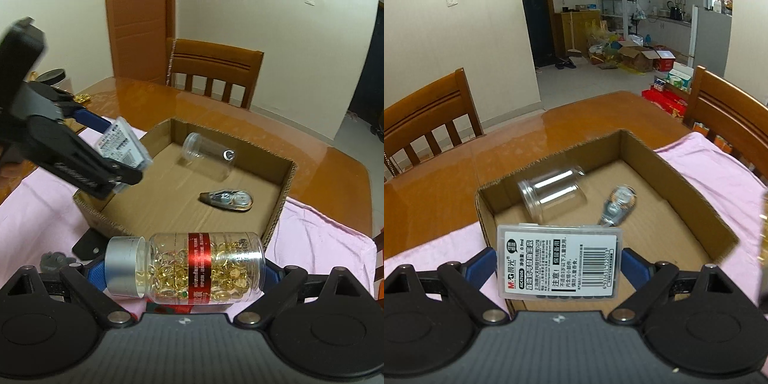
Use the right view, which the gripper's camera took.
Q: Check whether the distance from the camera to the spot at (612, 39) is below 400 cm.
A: Yes
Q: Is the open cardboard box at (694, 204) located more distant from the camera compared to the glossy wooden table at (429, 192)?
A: No
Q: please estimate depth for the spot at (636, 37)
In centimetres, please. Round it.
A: 279 cm
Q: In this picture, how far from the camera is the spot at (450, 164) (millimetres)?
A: 427 mm
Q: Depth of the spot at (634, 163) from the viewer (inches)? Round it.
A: 14 in
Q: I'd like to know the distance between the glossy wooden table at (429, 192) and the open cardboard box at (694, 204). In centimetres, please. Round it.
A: 47 cm
